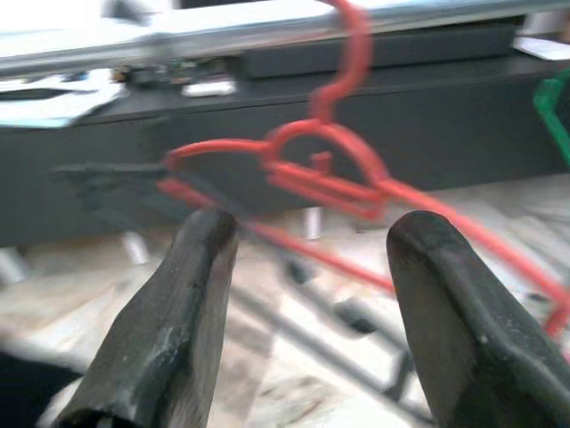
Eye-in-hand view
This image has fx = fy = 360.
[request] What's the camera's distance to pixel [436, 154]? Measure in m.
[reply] 0.975 meters from the camera.
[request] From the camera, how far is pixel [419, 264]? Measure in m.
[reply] 0.083 meters or so.
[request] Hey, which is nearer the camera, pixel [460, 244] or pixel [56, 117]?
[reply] Pixel [460, 244] is in front.
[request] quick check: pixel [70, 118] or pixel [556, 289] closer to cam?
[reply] Pixel [556, 289] is closest.
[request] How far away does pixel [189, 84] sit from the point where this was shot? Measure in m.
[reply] Around 0.876 meters.
